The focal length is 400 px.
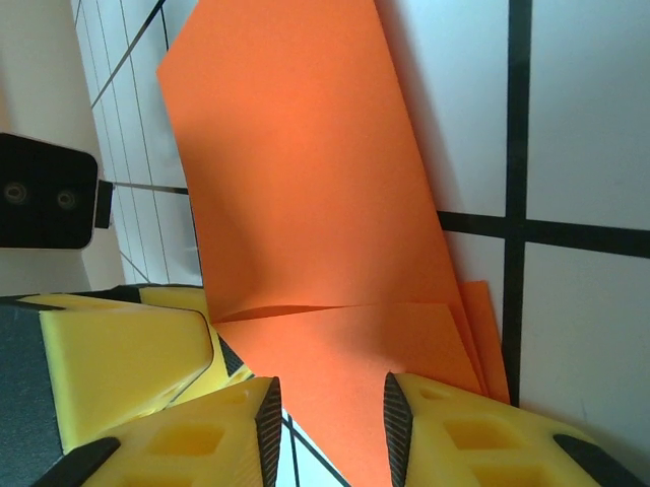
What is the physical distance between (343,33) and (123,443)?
0.09m

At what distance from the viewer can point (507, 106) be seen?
68 mm

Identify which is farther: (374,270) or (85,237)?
(85,237)

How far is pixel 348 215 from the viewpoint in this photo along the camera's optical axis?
0.326 feet

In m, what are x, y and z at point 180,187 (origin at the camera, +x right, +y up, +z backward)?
(-0.090, 0.038, -0.248)

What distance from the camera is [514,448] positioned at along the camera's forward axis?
6.1cm

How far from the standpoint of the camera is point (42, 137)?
549 mm

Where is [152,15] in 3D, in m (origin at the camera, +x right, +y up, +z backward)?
(-0.098, 0.133, -0.227)

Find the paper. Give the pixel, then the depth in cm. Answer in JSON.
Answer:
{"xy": [305, 183], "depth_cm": 10.8}

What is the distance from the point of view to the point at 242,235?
13.4 cm

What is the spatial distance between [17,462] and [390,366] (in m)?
0.10

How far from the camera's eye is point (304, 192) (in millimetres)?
109

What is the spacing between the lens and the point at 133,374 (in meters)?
0.10

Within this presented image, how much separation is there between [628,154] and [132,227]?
18.15 inches

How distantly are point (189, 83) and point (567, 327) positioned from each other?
5.35 inches

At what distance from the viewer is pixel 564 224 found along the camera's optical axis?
2.53 inches

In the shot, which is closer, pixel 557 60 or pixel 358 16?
pixel 557 60

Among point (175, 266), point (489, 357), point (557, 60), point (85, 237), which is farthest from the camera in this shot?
point (175, 266)
